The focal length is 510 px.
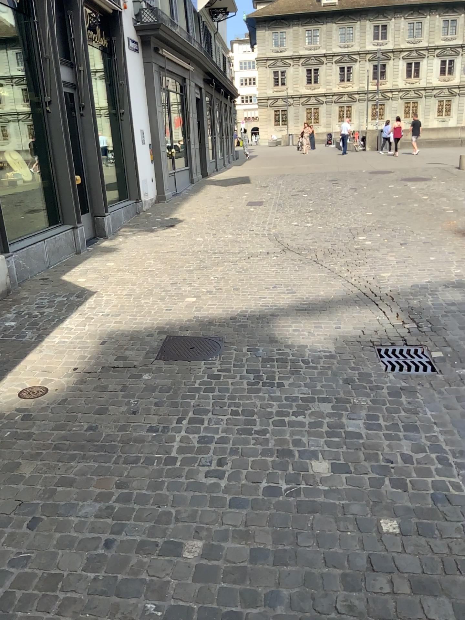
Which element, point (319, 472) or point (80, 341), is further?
point (80, 341)

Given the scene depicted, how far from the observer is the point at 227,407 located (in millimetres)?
3270

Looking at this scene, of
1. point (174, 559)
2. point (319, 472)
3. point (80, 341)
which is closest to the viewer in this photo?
point (174, 559)

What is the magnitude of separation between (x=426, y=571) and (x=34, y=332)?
12.0 ft

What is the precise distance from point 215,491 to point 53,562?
771 mm

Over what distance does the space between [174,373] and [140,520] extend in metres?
1.53

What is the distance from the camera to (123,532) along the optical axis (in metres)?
2.21

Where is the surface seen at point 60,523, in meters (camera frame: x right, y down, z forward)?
(-0.75, 0.97, 2.27)

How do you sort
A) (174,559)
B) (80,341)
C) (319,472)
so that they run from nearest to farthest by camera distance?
(174,559)
(319,472)
(80,341)

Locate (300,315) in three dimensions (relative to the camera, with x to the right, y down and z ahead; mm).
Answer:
(658, 111, 4918)

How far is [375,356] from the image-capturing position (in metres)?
4.00

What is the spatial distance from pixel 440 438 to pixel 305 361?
1290mm

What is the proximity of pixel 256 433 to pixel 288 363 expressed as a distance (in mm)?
1014

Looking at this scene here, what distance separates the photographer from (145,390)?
3.49 m

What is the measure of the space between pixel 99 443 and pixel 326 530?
52.9 inches

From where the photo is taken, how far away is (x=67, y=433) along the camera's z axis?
2.98m

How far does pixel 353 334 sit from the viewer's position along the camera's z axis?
175 inches

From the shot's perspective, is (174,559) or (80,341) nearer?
(174,559)

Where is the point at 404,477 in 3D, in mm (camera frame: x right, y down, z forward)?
(847, 852, 2520)

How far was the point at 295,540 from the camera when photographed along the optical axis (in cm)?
215

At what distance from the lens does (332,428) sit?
9.82 feet

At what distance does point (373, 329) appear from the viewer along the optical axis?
14.9ft
